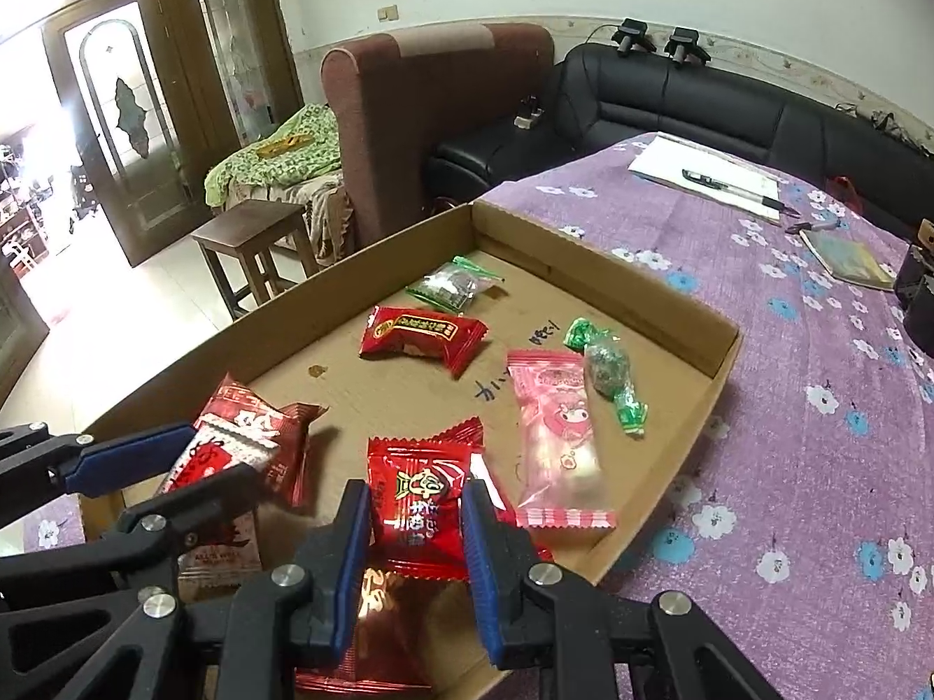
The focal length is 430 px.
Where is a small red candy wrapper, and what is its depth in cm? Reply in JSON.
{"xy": [417, 333], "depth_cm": 22.1}
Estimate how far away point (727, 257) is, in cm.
27.5
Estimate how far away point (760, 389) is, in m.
0.188
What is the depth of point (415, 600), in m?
0.144
